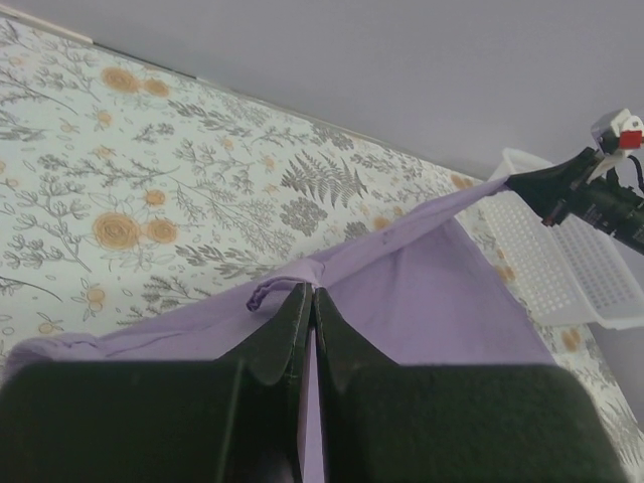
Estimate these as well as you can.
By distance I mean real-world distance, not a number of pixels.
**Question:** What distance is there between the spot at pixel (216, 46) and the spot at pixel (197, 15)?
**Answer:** approx. 0.046 m

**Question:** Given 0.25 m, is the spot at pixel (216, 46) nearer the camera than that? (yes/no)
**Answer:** no

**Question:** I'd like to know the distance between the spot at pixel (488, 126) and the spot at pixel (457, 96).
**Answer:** approx. 0.123 m

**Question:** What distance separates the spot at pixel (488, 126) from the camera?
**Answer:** approx. 0.747 m

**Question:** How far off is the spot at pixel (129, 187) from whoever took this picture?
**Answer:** approx. 0.388 m

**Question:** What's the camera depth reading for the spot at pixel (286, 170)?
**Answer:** approx. 0.525 m

